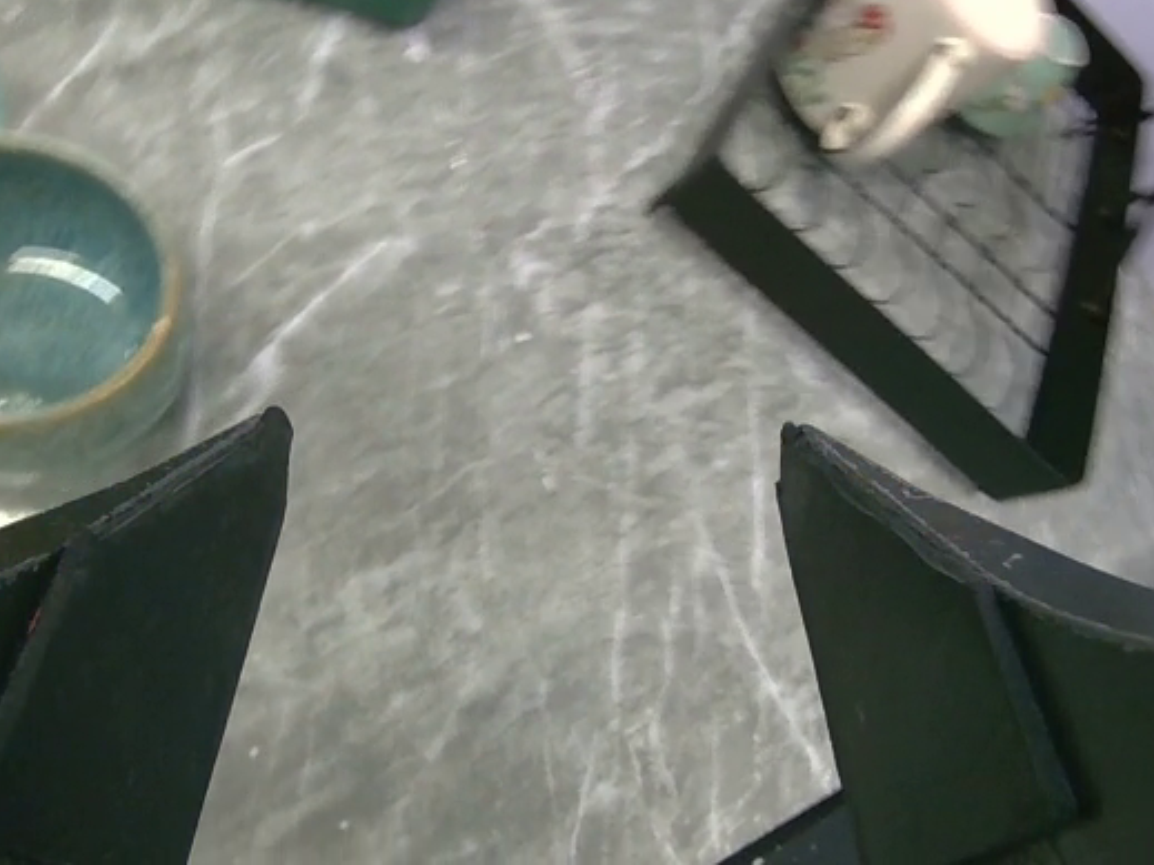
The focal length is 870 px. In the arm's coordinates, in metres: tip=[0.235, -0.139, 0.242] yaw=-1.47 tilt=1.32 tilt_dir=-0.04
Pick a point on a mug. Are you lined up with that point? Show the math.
Mug: pixel (932, 18)
Where the gripper would land if lowered vertically: (275, 583)
Gap right in the picture ≈ 0.269 m
Gap up in the picture ≈ 0.291 m
Picture right, in the arm's axes = (cos(yaw), sin(yaw)) = (cos(-1.47), sin(-1.47)) = (0.101, -0.995)
Picture up, in the arm's axes = (-sin(yaw), cos(yaw)) = (0.995, 0.101)
Move = gap right · picture right + gap up · picture up = 0.269 · (0.101, -0.995) + 0.291 · (0.995, 0.101) = (0.317, -0.238) m
Goal = tip + move = (0.235, -0.139) + (0.317, -0.238) = (0.552, -0.377) m
Distance to move = √(0.317² + (-0.238)²) = 0.396 m
Lined up (within 0.02 m)? 0.396 ≥ 0.02, so no
